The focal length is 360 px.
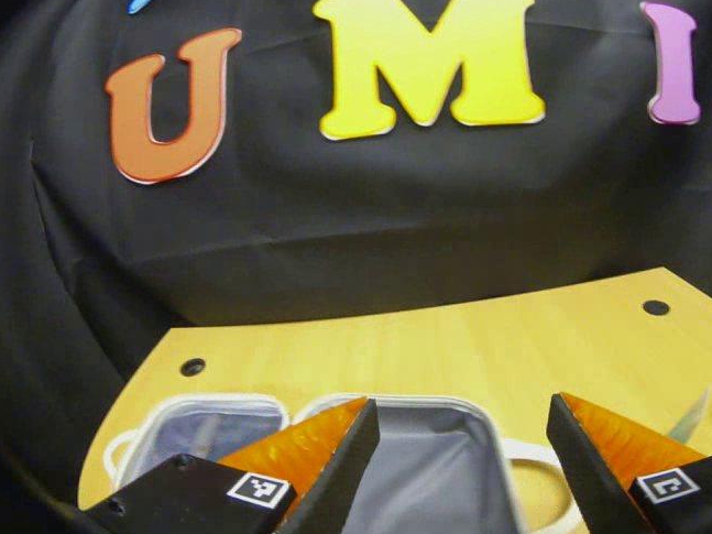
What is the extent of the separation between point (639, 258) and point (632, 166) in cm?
21.4

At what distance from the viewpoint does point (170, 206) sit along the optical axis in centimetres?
56.0

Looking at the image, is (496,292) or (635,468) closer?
(635,468)

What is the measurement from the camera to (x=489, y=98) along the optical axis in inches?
16.43

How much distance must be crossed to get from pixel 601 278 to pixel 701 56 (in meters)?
0.57

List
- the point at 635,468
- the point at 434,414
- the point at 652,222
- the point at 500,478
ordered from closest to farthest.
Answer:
the point at 635,468
the point at 500,478
the point at 434,414
the point at 652,222

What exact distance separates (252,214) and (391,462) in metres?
0.44

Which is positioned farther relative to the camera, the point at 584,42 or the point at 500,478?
the point at 584,42

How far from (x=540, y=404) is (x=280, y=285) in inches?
17.76

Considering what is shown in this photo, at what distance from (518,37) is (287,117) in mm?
369

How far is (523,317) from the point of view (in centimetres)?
49.4

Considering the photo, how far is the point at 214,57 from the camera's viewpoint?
1.494 ft

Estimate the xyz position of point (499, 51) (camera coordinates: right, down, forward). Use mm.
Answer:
(178, -357, 383)

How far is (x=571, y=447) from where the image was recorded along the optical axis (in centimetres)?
8.7

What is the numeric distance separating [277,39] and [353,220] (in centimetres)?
36.0

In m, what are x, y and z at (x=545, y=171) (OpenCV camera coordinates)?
(0.277, -0.167, 0.450)

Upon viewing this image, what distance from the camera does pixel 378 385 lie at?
436mm

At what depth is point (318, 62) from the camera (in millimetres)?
439

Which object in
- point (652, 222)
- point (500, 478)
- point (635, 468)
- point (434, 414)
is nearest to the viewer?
point (635, 468)

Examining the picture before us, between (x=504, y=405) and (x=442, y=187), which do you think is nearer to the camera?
(x=504, y=405)

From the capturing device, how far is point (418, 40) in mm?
398

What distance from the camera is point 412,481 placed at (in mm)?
276

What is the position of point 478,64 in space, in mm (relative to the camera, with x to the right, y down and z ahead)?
(150, -330, 398)
